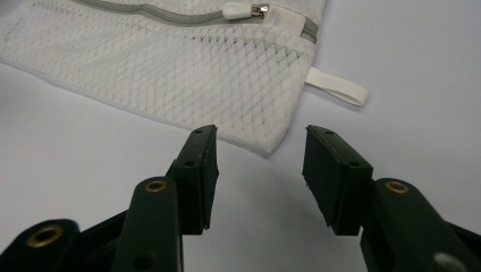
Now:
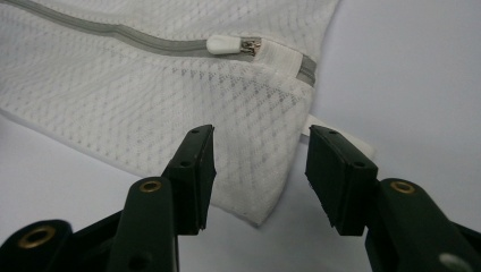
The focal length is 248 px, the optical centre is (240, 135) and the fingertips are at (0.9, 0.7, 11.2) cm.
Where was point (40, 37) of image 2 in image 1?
[76, 18]
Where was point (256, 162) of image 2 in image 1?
[265, 104]
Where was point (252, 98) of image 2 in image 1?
[262, 54]
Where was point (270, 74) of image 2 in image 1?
[277, 33]
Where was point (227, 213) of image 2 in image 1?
[240, 148]
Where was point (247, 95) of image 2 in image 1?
[258, 52]
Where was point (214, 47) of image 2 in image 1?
[229, 12]
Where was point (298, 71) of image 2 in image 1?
[302, 31]
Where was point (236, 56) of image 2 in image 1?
[248, 20]
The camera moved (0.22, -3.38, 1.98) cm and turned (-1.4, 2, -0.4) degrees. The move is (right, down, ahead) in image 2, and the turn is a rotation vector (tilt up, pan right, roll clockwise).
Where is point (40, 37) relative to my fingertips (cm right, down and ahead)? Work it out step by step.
In image 1: (76, 18)
Lens distortion: small
With the camera's turn undone = (76, 18) rotated by (1.4, -2, 0.4) degrees = (62, 6)
Disparity in y = 6 - 37 = -31 px
Pixels from centre = 6 - 135 = -129 px
Depth = (focal length * move down - pixels from centre * move ahead) / disparity = (248 * (-3.38) - (-129) * 1.98) / (-31) = (-838.24 - (-255.42)) / (-31) = -582.82 / (-31) = 18.8 cm
Right of the camera: about -15.3 cm
Down from the camera: about -7.5 cm
Offset = (right, down, depth) - fingertips = (-15.3, -7.5, 18.8) - (0.9, 0.7, 11.2) = (-16.2, -8.2, 7.6) cm
Would closing now pinch that exact spot? no
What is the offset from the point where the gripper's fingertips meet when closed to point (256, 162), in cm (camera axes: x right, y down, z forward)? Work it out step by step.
In image 1: (265, 104)
Lens distortion: small
With the camera's turn undone = (265, 104) rotated by (1.4, -2, 0.4) degrees = (257, 98)
Disparity in y = 98 - 162 = -64 px
Pixels from centre = 98 - 135 = -37 px
Depth = (focal length * move down - pixels from centre * move ahead) / disparity = (248 * (-3.38) - (-37) * 1.98) / (-64) = (-838.24 - (-73.26)) / (-64) = -764.98 / (-64) = 12.0 cm
Right of the camera = (x - centre x) * depth / focal length = (256 - 240) * 12.0 / 248 = 0.8 cm
Down from the camera = (y - centre y) * depth / focal length = (162 - 135) * 12.0 / 248 = 1.3 cm
Offset = (right, down, depth) - fingertips = (0.8, 1.3, 12.0) - (0.9, 0.7, 11.2) = (-0.1, 0.6, 0.8) cm
Would closing now pinch that exact spot? maybe
